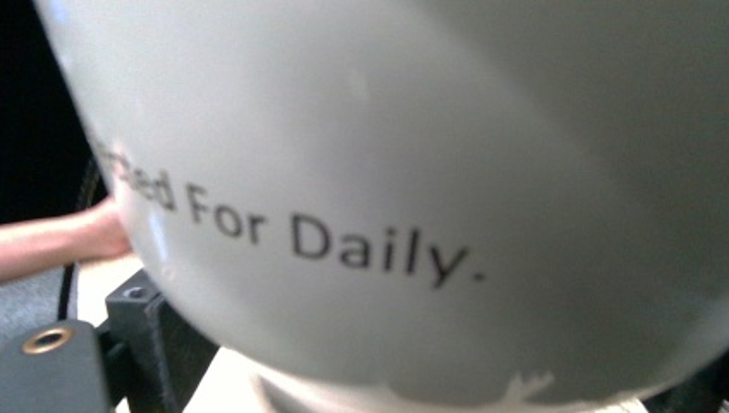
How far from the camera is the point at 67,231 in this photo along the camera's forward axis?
387 mm

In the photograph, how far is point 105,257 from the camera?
40.9cm

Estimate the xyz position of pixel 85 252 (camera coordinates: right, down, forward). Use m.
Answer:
(-0.296, 0.049, 0.394)

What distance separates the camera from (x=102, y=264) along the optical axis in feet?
1.323

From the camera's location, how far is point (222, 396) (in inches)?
11.11

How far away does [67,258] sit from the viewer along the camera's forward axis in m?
0.392

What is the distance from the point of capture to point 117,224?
389 millimetres

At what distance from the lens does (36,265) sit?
15.20 inches

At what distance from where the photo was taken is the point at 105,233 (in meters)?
0.389
